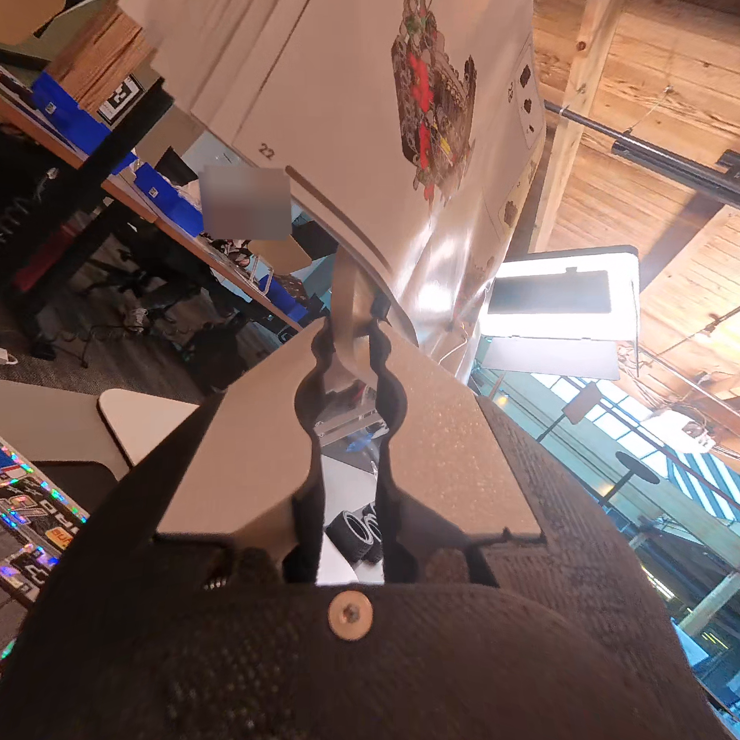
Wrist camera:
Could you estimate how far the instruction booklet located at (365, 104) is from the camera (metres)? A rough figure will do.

0.11

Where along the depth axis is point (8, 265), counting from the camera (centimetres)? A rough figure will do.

90

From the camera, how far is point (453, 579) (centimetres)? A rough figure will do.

6

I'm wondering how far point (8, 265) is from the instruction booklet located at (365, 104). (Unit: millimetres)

1219

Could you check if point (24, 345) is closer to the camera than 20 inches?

Nope.

